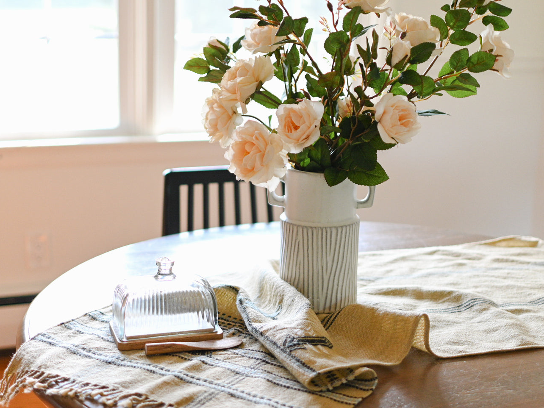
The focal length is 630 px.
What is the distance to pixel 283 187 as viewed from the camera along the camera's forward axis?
253 centimetres

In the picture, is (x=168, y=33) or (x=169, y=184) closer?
(x=169, y=184)

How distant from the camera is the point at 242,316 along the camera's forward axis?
3.37ft

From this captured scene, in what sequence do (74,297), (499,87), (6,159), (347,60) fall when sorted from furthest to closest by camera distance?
(499,87) > (6,159) > (74,297) > (347,60)

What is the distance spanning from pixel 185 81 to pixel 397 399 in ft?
6.23

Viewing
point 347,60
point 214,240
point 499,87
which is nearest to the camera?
point 347,60

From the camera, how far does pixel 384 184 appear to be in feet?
8.96

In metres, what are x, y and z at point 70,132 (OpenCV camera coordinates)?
(-0.76, -0.27, 2.40)

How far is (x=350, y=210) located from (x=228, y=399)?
364 mm

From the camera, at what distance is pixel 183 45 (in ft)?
8.10

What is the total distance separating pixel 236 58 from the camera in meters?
1.03

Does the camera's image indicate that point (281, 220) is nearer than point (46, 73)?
Yes

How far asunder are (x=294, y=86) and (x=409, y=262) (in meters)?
0.60

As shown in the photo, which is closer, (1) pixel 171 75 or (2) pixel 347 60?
(2) pixel 347 60

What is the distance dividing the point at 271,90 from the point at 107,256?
4.76 feet

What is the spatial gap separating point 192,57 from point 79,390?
1.73 ft

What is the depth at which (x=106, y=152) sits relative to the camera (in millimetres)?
2361

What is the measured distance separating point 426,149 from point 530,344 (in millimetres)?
1820

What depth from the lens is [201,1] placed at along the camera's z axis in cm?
244

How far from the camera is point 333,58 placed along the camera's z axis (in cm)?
93

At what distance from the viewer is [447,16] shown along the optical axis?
0.92 meters

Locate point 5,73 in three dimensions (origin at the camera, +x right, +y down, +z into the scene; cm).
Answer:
(-97, -48, 229)

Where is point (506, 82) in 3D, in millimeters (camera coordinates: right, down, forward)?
(1033, -536, 2792)
